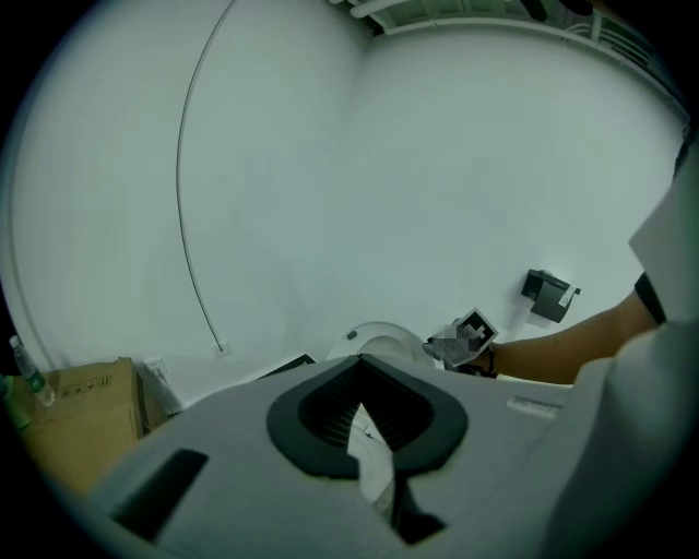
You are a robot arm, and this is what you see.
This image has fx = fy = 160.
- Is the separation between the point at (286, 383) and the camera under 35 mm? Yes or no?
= no
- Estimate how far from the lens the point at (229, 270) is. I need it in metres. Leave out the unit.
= 0.608
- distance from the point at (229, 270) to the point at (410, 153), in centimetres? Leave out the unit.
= 94.2
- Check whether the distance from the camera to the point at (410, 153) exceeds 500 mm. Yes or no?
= yes
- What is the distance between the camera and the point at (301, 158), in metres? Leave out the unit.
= 0.678
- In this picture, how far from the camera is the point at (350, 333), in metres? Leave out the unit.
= 0.521
